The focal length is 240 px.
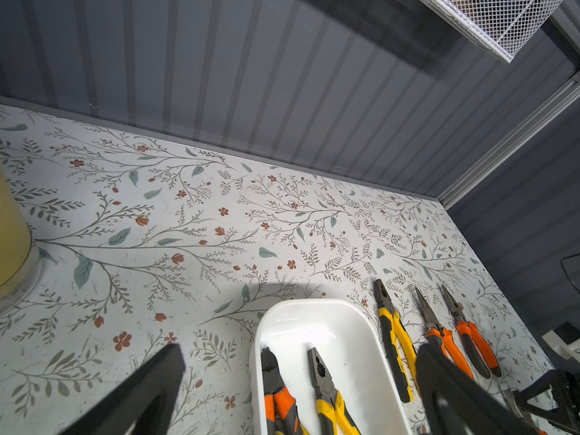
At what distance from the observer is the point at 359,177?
70.7cm

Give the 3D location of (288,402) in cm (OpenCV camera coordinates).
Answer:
(-0.2, 18.0, 25.3)

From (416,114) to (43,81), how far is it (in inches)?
28.52

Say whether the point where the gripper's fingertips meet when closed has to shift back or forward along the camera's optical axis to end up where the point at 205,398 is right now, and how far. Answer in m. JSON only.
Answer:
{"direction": "forward", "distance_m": 0.165}

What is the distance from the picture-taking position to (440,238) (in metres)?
0.658

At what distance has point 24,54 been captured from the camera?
1.234 feet

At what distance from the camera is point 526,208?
64.6 centimetres

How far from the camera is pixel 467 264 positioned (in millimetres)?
635

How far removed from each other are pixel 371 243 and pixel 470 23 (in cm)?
37.2

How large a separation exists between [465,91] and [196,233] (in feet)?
2.140

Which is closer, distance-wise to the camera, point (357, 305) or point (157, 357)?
point (157, 357)

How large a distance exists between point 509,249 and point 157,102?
3.070 feet

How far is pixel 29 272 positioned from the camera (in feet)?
0.800

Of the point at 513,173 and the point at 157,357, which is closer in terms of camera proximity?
the point at 157,357

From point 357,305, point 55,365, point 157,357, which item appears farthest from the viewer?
point 357,305

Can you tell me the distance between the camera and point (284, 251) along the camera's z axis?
0.418 meters

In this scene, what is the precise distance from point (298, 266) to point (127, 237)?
24.9cm

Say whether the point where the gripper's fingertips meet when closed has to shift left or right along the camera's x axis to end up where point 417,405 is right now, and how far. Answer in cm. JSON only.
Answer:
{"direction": "right", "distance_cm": 18.1}

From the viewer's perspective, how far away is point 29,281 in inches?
9.74

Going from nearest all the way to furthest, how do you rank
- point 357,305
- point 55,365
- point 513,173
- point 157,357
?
1. point 157,357
2. point 55,365
3. point 357,305
4. point 513,173

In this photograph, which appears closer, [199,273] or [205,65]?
[199,273]

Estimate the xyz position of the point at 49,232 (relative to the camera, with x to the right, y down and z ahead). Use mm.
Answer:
(-283, 17, 298)

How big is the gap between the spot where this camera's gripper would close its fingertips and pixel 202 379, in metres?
0.231

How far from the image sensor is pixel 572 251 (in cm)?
55.7

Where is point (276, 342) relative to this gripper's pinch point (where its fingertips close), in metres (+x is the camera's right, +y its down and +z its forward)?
(-0.021, 0.104, 0.228)

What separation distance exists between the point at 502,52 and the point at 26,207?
0.682 m

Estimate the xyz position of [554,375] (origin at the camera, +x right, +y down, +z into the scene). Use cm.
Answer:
(38.5, 21.5, 34.2)
